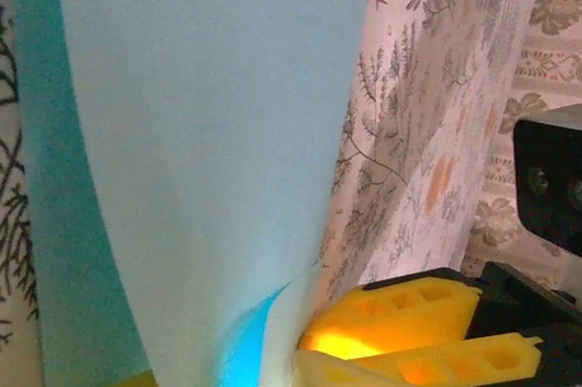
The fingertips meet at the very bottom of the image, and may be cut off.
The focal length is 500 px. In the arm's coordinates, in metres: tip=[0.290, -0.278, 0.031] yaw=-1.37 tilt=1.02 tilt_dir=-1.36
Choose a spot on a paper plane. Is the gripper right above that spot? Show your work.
Paper plane: pixel (211, 81)
Where the gripper would land: (202, 355)
Gap right in the image ≈ 0.010 m
Gap up in the image ≈ 0.052 m
Image right, in the arm's axes = (cos(yaw), sin(yaw)) = (cos(-1.37), sin(-1.37)) = (0.199, -0.980)
Image up, in the arm's axes = (-sin(yaw), cos(yaw)) = (0.980, 0.199)
Move = gap right * image right + gap up * image up = 0.010 * (0.199, -0.980) + 0.052 * (0.980, 0.199) = (0.053, 0.001) m
Target = tip + move = (0.290, -0.278) + (0.053, 0.001) = (0.343, -0.277) m
Length of the move = sqrt(0.053^2 + 0.001^2) = 0.053 m
Lined up (within 0.02 m)? 0.053 >= 0.02, so no
